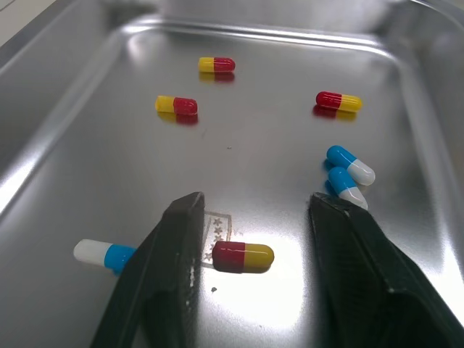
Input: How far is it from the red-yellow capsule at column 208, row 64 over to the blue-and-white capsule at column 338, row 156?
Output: 3.4 inches
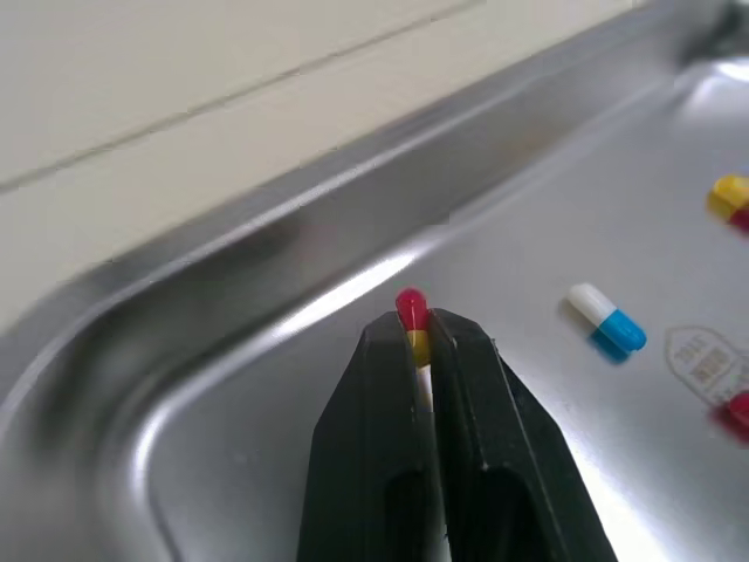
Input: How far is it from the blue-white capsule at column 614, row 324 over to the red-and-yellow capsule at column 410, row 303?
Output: 2.4 inches
